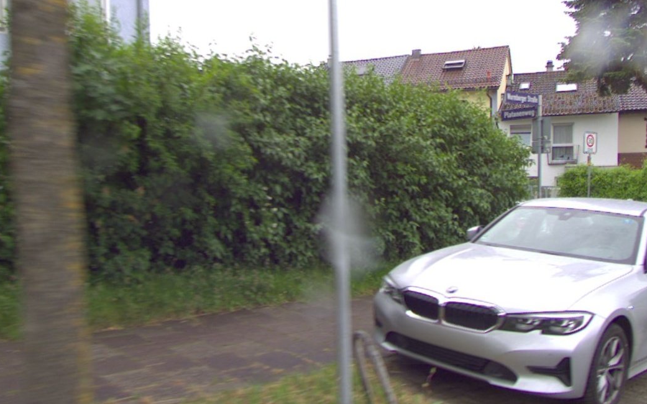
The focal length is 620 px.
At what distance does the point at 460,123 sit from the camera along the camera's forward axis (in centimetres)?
1172

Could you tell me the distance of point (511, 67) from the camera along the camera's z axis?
41326mm

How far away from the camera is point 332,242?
8940mm

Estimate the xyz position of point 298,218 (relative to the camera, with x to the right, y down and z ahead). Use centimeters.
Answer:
(-36, 22, 867)

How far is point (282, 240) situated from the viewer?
8403mm

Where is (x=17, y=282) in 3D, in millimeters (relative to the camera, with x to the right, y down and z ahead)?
(-3106, 785, 5996)

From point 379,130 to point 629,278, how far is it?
5264mm

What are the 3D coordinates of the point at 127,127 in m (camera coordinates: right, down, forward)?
(-2.03, -0.74, 6.22)

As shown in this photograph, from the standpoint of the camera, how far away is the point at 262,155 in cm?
789

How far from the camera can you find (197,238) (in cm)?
772

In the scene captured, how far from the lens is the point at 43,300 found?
222 inches

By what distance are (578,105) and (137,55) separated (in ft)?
105

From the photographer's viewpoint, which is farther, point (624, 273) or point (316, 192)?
point (316, 192)

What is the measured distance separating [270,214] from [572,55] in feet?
83.4

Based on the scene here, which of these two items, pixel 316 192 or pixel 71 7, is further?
pixel 316 192

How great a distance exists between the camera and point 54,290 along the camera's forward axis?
18.8ft

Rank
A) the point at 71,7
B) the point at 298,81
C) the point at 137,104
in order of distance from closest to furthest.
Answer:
the point at 71,7
the point at 137,104
the point at 298,81

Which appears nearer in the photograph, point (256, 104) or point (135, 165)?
point (135, 165)

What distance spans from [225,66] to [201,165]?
53.1 inches

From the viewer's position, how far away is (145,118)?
6.55 meters

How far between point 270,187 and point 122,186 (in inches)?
89.4

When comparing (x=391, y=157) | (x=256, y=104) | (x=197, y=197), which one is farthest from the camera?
(x=391, y=157)

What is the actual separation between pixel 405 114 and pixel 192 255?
4.05m
